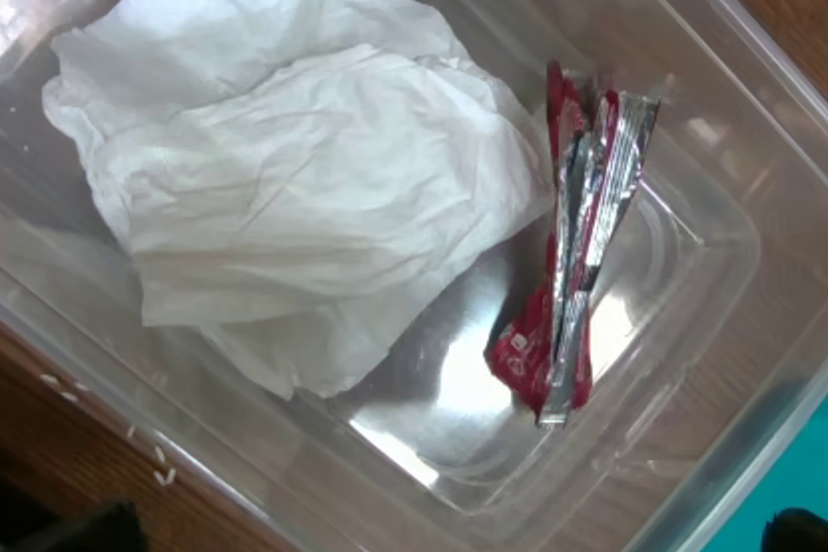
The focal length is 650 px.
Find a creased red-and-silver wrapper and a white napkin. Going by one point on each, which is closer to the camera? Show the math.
Creased red-and-silver wrapper: pixel (599, 116), depth ≈ 19.8 cm
White napkin: pixel (310, 152), depth ≈ 22.3 cm
Depths: 19.8 < 22.3
Closer to the camera: creased red-and-silver wrapper
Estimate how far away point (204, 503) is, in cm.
26.2
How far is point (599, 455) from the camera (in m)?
0.286
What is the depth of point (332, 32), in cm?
23.5
